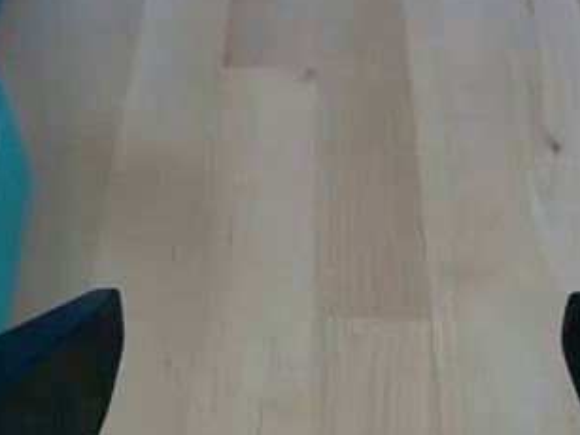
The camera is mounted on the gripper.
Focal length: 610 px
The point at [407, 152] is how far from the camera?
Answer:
Approx. 11.3 inches.
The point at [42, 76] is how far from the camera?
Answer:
Approx. 12.1 inches.
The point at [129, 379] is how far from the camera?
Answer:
Approx. 9.2 inches.
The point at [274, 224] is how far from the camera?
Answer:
Approx. 10.5 inches.
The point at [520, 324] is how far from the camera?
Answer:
Approx. 9.7 inches.
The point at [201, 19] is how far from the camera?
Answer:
Approx. 12.8 inches.
